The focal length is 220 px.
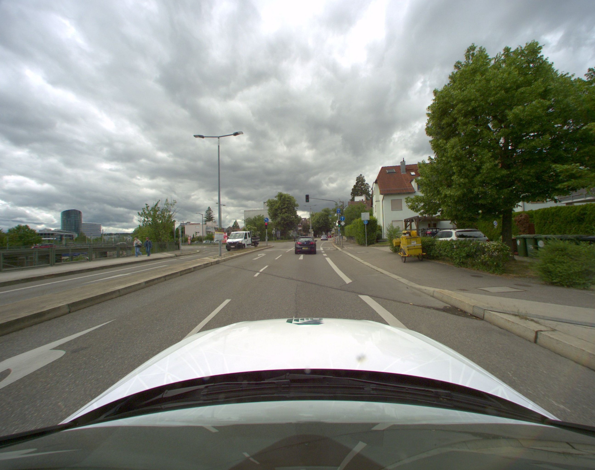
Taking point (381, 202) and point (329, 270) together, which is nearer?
point (329, 270)

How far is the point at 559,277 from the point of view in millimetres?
5227

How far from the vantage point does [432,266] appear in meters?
9.23

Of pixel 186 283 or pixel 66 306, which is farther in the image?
pixel 186 283

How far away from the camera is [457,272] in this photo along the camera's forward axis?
787 cm

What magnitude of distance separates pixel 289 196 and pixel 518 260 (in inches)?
2429

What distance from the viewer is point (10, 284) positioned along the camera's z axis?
872cm

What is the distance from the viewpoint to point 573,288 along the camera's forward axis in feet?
16.2

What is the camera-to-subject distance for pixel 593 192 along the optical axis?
16.1ft

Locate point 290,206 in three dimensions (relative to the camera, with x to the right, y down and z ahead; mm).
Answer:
(-3523, -7957, 67190)

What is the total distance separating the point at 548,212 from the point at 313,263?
16.6 metres

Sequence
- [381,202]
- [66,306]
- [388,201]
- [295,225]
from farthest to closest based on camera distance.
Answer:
1. [295,225]
2. [381,202]
3. [388,201]
4. [66,306]

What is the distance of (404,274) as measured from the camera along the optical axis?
8.10 metres

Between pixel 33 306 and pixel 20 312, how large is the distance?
578mm

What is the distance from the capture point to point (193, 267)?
9.71 meters

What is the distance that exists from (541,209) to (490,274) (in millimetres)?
13798

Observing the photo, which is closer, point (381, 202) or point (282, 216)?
point (381, 202)

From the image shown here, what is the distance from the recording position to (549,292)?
4754 millimetres

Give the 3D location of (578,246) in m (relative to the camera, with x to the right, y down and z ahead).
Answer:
(5.87, 0.26, 4.73)

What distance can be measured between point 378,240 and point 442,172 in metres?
16.4

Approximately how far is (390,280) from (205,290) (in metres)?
5.82

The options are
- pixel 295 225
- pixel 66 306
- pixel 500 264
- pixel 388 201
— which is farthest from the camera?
pixel 295 225

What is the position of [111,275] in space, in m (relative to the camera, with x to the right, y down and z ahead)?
(-8.71, 1.90, 10.21)
